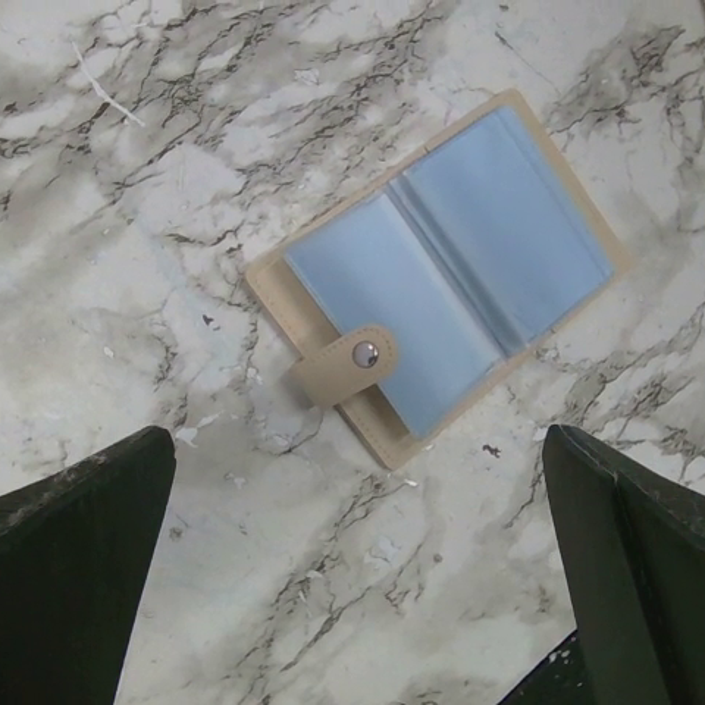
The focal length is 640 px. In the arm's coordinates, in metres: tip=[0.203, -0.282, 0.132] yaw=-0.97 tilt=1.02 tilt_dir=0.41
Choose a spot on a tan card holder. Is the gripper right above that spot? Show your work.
Tan card holder: at (345, 363)
Spot straight below the gripper: (290, 438)
Gap right in the image ≈ 0.016 m
Gap up in the image ≈ 0.028 m
Image right, in the arm's axes = (cos(yaw), sin(yaw)) = (cos(-0.97), sin(-0.97)) = (0.565, -0.825)
Image up, in the arm's axes = (-sin(yaw), cos(yaw)) = (0.825, 0.565)
Move = gap right × image right + gap up × image up = 0.016 × (0.565, -0.825) + 0.028 × (0.825, 0.565) = (0.032, 0.003) m
Goal = tip + move = (0.203, -0.282) + (0.032, 0.003) = (0.235, -0.279) m
Distance to move = √(0.032² + 0.003²) = 0.032 m
Lined up (within 0.02 m)? 0.032 ≥ 0.02, so no
